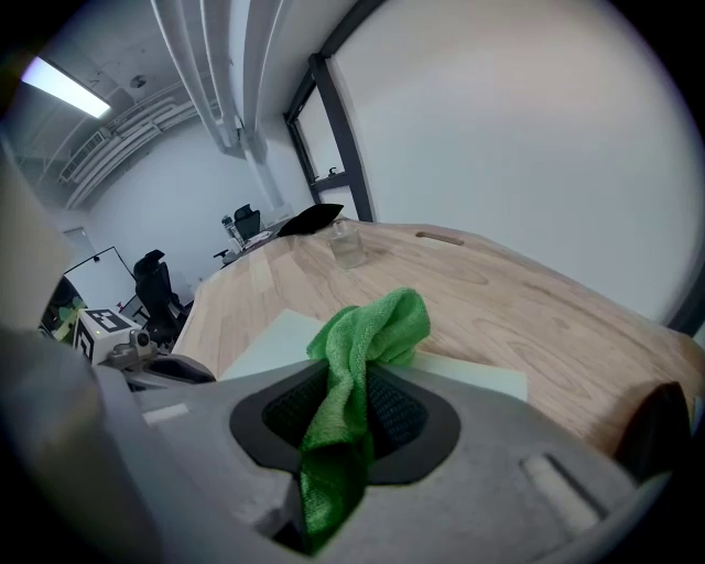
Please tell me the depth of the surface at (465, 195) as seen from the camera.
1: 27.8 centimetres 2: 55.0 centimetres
2

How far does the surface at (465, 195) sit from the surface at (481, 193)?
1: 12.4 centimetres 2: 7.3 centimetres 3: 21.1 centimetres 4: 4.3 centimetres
2

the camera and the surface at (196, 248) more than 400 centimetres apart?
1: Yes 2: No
2

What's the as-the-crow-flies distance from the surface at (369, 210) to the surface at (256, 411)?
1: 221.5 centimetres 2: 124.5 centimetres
2

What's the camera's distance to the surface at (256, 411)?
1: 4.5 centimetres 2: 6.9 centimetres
1

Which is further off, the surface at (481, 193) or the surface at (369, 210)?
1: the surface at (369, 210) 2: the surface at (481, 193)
1

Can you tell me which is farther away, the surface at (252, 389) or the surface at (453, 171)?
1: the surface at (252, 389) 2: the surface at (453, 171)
2

